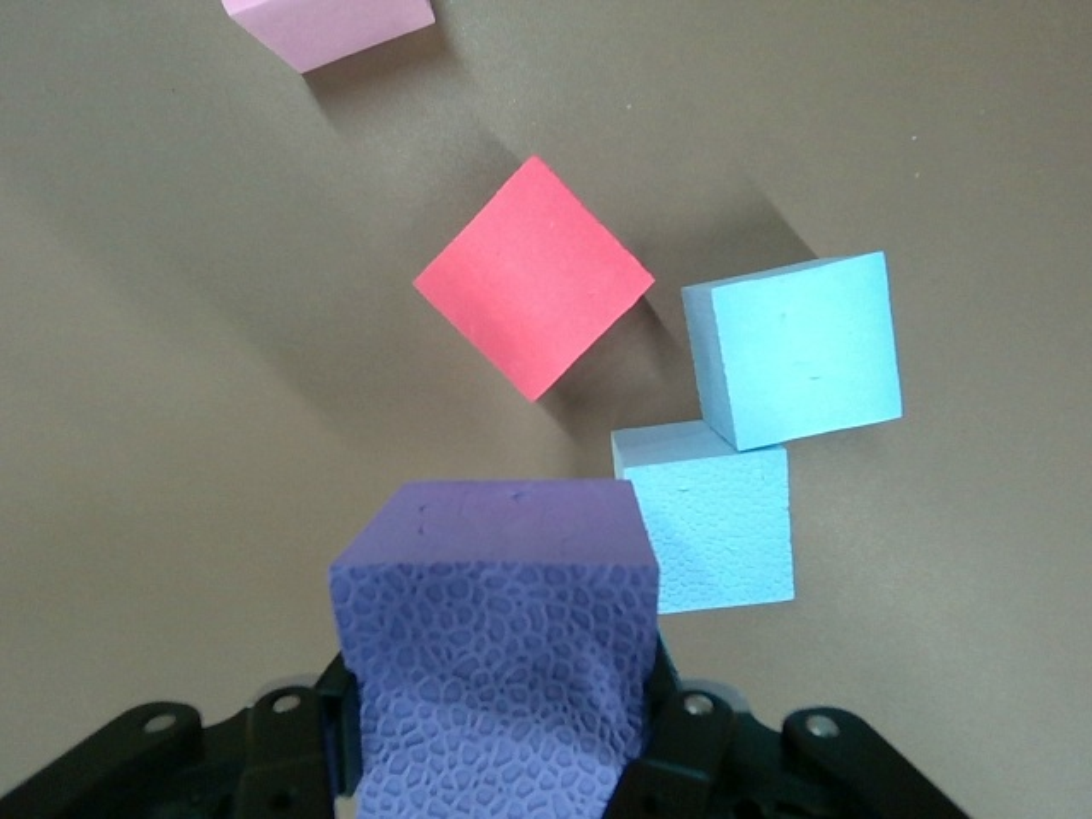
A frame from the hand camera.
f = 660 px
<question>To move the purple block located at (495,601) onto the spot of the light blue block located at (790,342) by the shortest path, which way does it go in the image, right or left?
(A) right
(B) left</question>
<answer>(A)</answer>
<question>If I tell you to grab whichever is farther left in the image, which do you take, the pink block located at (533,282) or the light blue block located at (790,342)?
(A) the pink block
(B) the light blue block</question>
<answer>(A)</answer>
